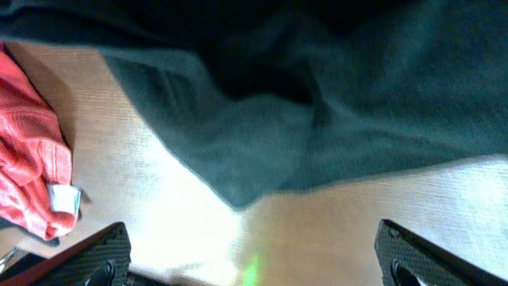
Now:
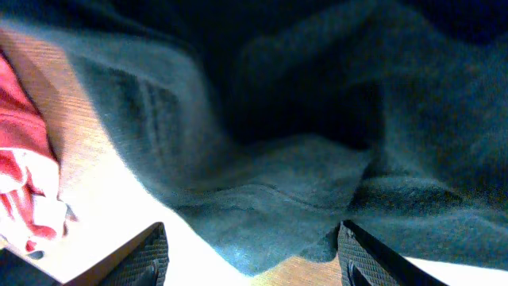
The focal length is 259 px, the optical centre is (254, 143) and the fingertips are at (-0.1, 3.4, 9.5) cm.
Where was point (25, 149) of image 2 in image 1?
[45, 140]
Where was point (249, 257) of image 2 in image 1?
[240, 192]
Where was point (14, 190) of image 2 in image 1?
[31, 181]
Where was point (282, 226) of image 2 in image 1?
[261, 166]
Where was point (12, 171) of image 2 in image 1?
[28, 164]
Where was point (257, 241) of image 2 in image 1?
[245, 178]
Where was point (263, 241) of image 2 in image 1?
[249, 178]
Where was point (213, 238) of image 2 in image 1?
[214, 179]
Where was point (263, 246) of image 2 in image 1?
[249, 183]
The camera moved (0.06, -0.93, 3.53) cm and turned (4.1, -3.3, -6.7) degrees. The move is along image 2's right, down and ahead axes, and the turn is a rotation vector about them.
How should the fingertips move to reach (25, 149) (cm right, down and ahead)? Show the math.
Same point in image 1: (45, 140)
Lens distortion: small
Without the rotation = (45, 140) rotated by (-4.1, 3.3, 6.7) degrees = (69, 136)
Shift in x = 69 - 25 = 44 px
Pixels from centre = 69 - 254 = -185 px
Depth = (focal length * move right - pixels from centre * move ahead) / shift = (259 * 0.06 - (-185) * 3.53) / 44 = (15.54 - (-653.05)) / 44 = 668.59 / 44 = 15.2 cm
Right of the camera: about -13.7 cm
Down from the camera: about 0.4 cm
From the fingertips = (right, down, depth) - fingertips = (-13.7, 0.4, 15.2) - (-0.1, 3.4, 9.5) = (-13.6, -3.0, 5.7) cm
Between the fingers? no
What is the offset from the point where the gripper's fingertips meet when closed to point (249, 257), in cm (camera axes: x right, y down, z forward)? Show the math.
Same point in image 1: (240, 192)
Lens distortion: small
Without the rotation = (240, 192) rotated by (-4.1, 3.3, 6.7) degrees = (248, 210)
Shift in y = 210 - 257 = -47 px
Pixels from centre = 210 - 143 = 67 px
Depth = (focal length * move down - pixels from centre * move ahead) / shift = (259 * (-0.93) - 67 * 3.53) / (-47) = (-240.87 - 236.51) / (-47) = -477.38 / (-47) = 10.2 cm
Right of the camera = (x - centre x) * depth / focal length = (249 - 254) * 10.2 / 259 = -0.2 cm
Down from the camera = (y - centre y) * depth / focal length = (257 - 143) * 10.2 / 259 = 4.5 cm
From the fingertips = (right, down, depth) - fingertips = (-0.2, 4.5, 10.2) - (-0.1, 3.4, 9.5) = (-0.1, 1.1, 0.7) cm
Between the fingers? maybe
